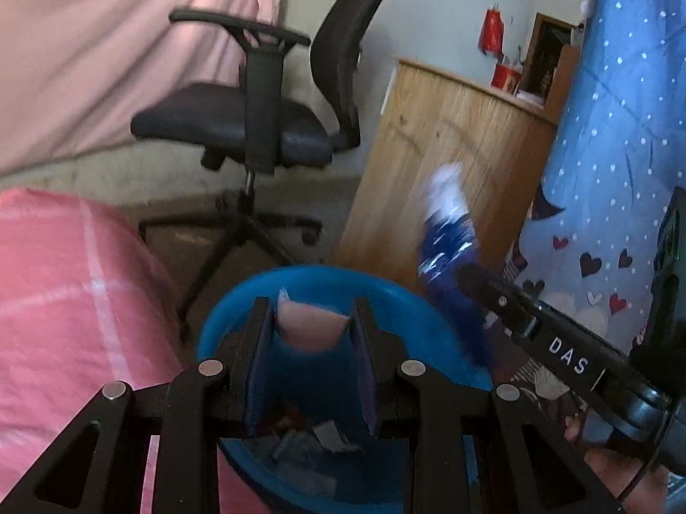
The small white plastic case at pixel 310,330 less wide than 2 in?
Yep

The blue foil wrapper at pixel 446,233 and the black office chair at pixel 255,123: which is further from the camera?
The black office chair

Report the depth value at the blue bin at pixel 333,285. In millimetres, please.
~345 mm

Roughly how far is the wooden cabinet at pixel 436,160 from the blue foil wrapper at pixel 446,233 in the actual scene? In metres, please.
~0.464 m

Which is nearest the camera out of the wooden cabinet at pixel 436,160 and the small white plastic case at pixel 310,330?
The small white plastic case

